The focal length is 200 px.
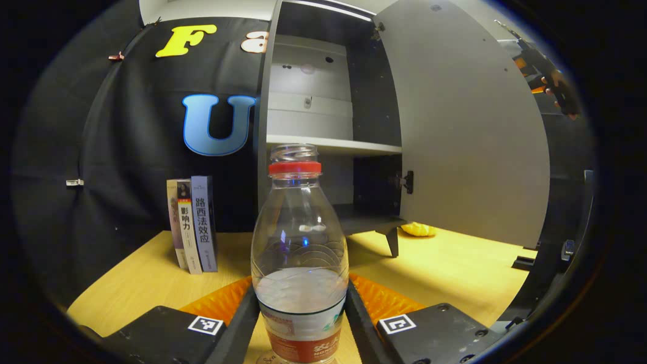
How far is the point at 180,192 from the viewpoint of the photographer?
32.3 centimetres

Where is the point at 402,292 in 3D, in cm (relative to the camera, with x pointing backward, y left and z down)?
(-31.8, -17.0, 25.1)

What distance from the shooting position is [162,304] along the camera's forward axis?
0.638ft

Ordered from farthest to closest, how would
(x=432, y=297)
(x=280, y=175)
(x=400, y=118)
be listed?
(x=400, y=118) > (x=432, y=297) > (x=280, y=175)

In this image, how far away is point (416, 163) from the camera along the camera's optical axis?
426mm

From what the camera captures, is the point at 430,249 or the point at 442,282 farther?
the point at 430,249

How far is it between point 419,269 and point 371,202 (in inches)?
10.74

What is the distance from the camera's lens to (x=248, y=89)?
0.716 m

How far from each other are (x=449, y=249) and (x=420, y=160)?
0.355 metres

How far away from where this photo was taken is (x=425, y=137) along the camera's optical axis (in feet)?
1.301

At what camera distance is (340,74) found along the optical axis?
2.284 feet

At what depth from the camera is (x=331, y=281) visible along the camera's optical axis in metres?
0.095

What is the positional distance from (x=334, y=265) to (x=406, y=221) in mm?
407

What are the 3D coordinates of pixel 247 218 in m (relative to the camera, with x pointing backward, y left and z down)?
(-0.733, 0.302, 0.167)

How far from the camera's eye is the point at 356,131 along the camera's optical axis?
2.273ft

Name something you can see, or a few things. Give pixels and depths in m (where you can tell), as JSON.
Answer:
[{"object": "open cabinet", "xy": [332, 114], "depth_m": 0.680}, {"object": "bench", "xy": [143, 278]}]

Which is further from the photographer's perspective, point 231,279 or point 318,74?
point 318,74

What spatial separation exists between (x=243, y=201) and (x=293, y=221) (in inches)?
27.48
